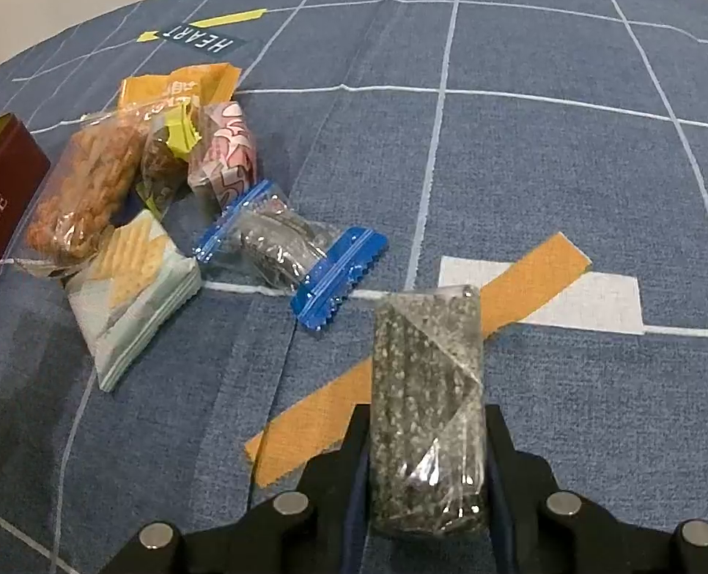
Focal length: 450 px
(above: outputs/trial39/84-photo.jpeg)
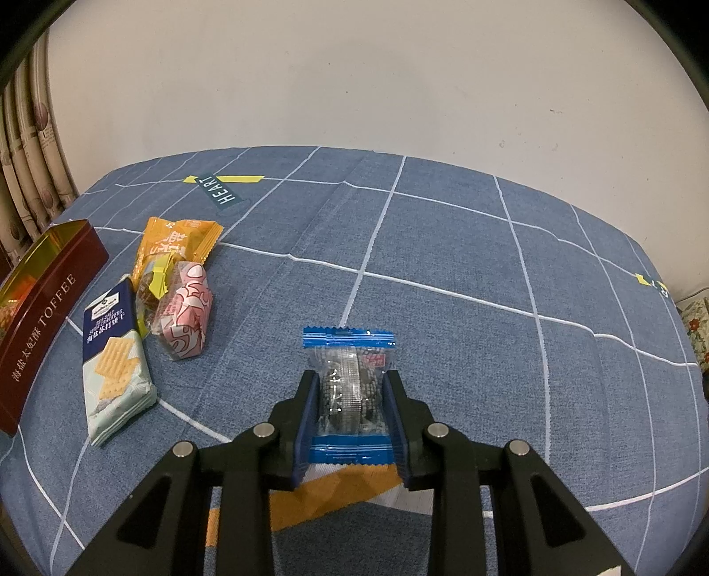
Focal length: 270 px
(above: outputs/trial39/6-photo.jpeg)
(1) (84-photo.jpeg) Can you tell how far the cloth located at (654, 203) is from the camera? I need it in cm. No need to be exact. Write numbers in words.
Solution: sixteen centimetres
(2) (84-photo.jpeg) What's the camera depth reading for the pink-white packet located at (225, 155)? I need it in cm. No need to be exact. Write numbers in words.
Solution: seventeen centimetres
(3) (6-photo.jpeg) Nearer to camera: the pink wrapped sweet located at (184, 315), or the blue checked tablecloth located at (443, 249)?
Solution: the pink wrapped sweet
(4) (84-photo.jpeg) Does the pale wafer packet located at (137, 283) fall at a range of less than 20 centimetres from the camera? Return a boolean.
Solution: true
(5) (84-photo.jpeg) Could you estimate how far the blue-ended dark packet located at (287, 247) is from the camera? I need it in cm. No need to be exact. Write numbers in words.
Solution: fifteen centimetres
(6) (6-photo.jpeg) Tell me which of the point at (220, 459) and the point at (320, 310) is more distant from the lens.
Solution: the point at (320, 310)
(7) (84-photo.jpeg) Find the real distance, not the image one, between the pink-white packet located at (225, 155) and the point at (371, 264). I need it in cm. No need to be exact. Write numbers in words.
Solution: seven centimetres
